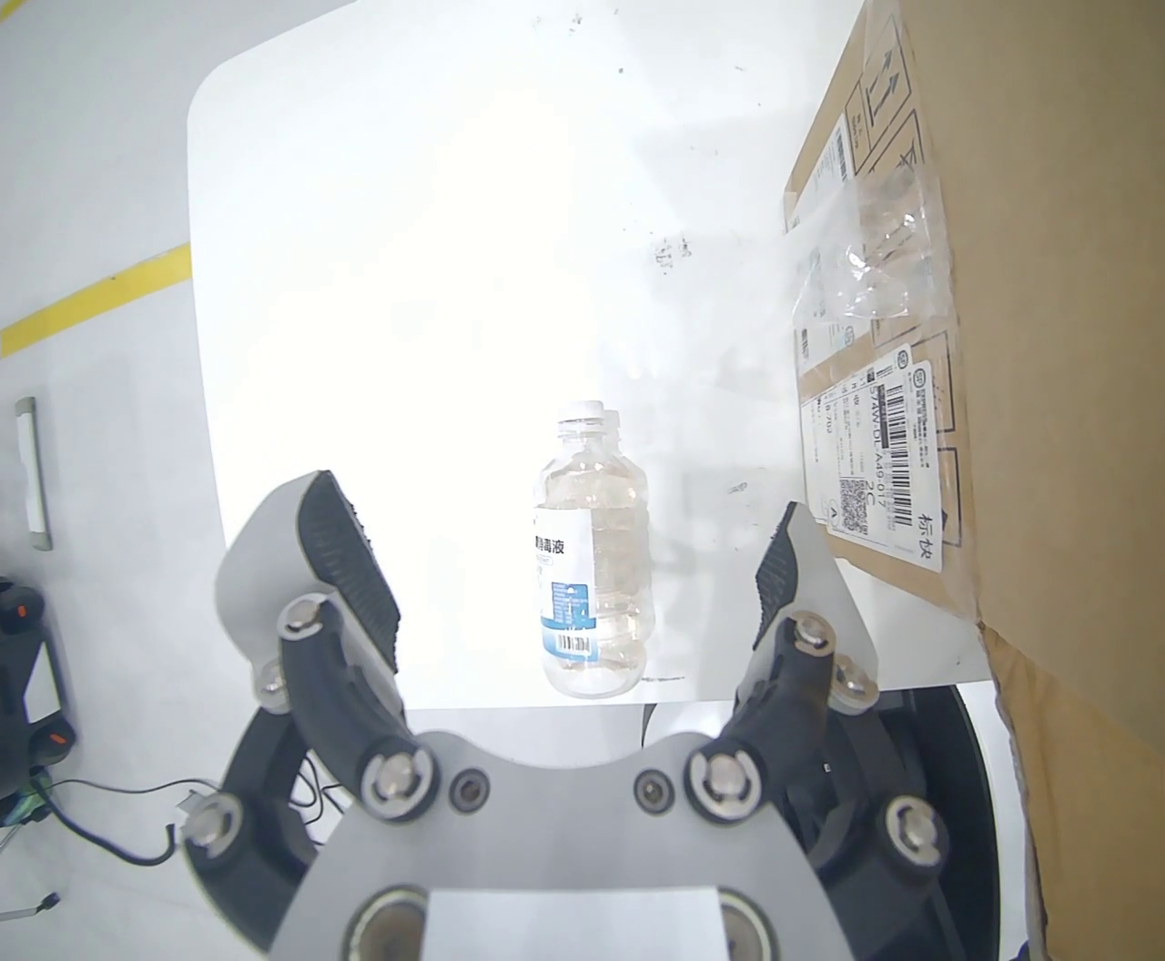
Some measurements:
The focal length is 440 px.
would the white label seen at column 564, row 535 be more than 6.6cm across
Return a boolean.
false
How much does the white label seen at column 564, row 535 measure along its longest side? Answer in centimeters. A rough figure will do.
Maybe 9cm.
